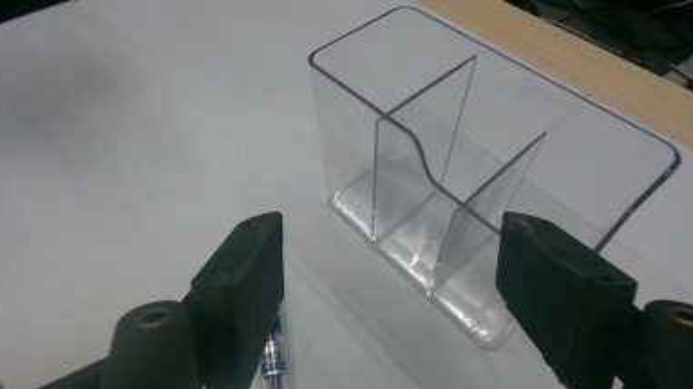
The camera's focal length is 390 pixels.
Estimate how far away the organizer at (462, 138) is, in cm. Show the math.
Real size ≈ 11.8 cm
Opposite edges: (369, 245), (532, 68)
Size in pixels = √((532 − 369)² + (245 − 68)²) = 241 px
Depth = focal length × real size ÷ size in pixels = 390 × 11.8 ÷ 241 = 19.1 cm
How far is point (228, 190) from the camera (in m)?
0.25
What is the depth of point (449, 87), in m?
0.17
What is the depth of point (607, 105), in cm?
29.3
